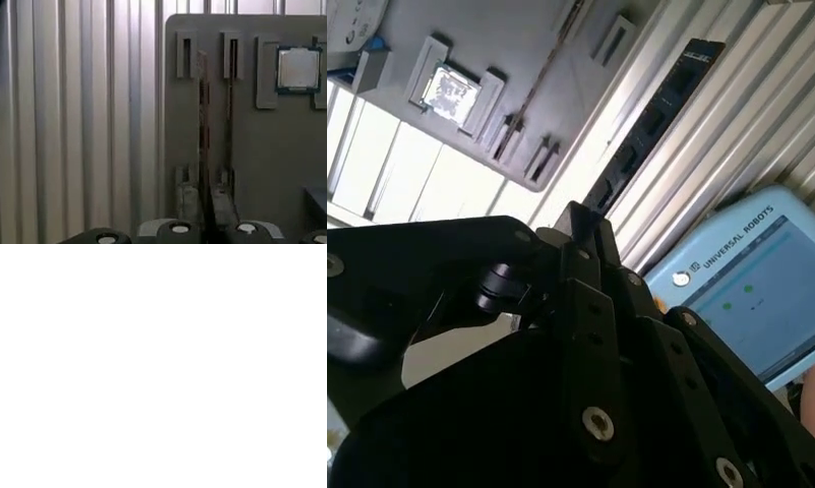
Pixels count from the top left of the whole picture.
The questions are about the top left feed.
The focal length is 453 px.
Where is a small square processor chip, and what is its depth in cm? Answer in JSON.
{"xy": [300, 70], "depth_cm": 35.4}
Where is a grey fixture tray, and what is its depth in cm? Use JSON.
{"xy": [261, 159], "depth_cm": 37.1}
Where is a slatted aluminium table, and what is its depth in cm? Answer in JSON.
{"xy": [101, 21], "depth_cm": 36.9}
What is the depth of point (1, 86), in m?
0.374
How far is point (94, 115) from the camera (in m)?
0.377
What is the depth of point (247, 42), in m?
0.362
